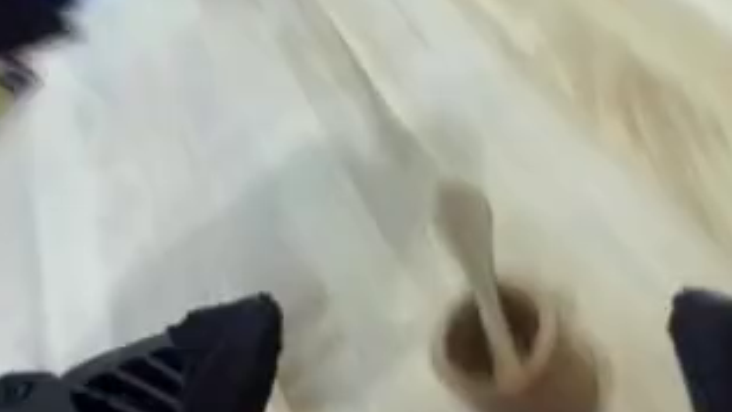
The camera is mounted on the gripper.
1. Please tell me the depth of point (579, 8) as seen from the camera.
It's about 54 centimetres away.
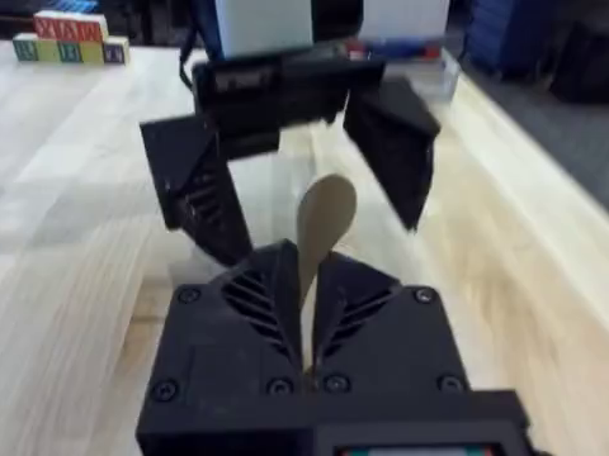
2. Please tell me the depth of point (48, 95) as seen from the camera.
It's about 57 centimetres away.
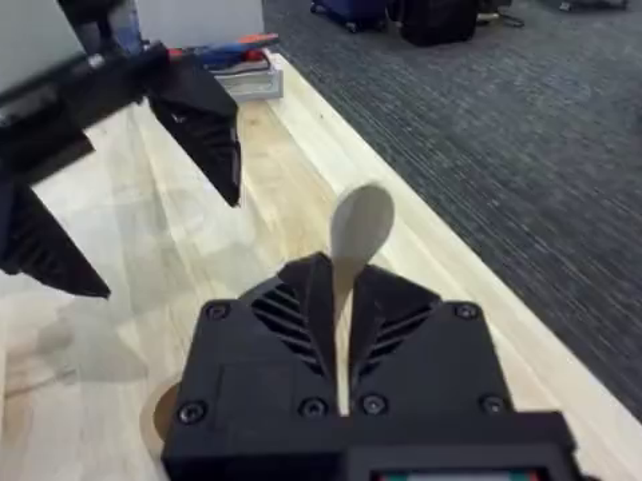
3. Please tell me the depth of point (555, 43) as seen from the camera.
It's about 373 centimetres away.
